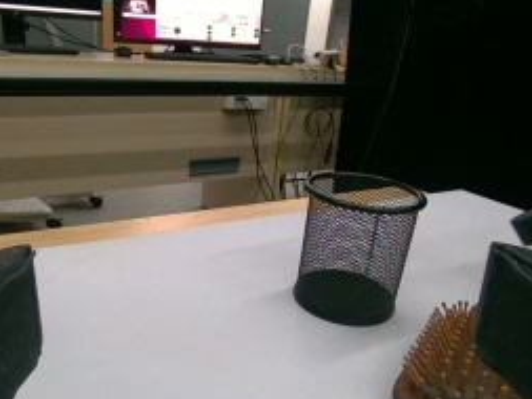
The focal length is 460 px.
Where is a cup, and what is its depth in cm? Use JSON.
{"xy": [364, 206], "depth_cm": 31.0}
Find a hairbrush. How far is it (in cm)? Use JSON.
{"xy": [455, 397], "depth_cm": 24.2}
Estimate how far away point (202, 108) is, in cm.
160.1
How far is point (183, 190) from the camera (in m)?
2.61
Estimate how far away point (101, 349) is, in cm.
30.6
